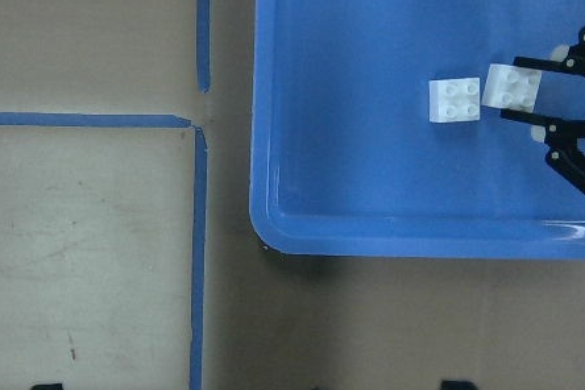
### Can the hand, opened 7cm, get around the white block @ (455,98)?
Yes

